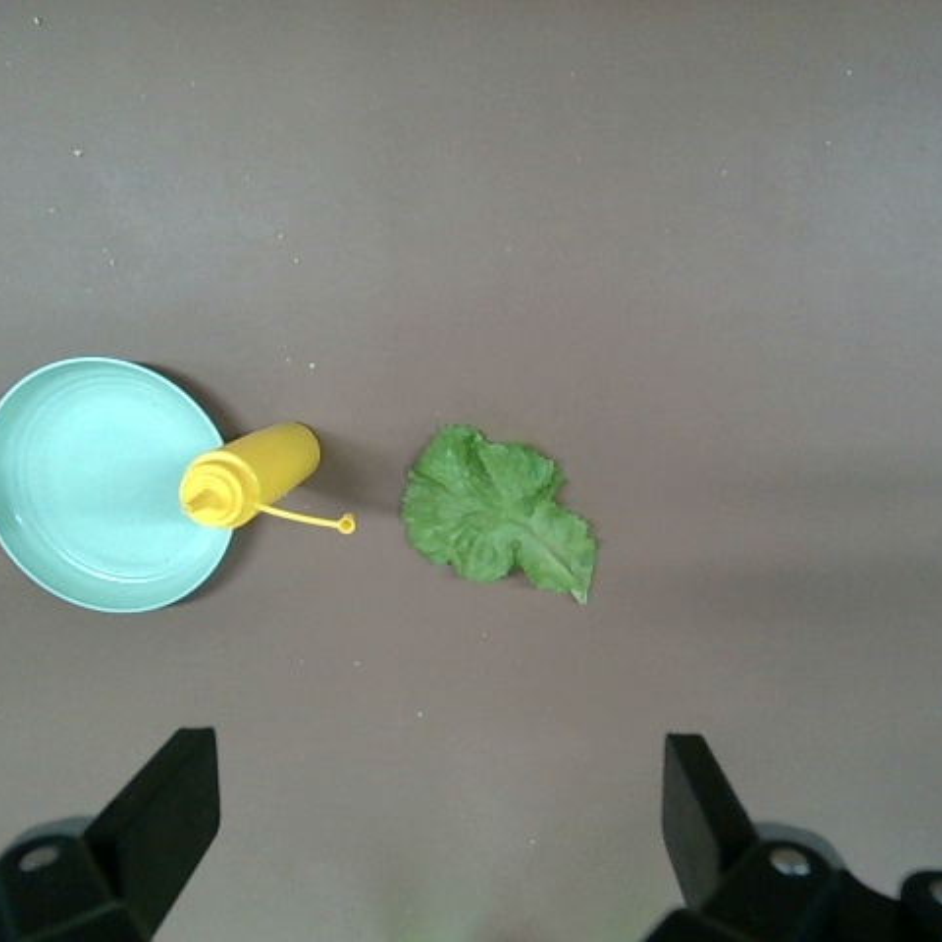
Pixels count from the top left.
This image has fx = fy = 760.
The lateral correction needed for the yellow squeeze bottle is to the left.
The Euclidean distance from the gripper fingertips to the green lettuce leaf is 411 mm.
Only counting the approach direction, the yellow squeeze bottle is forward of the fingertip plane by 277 mm.
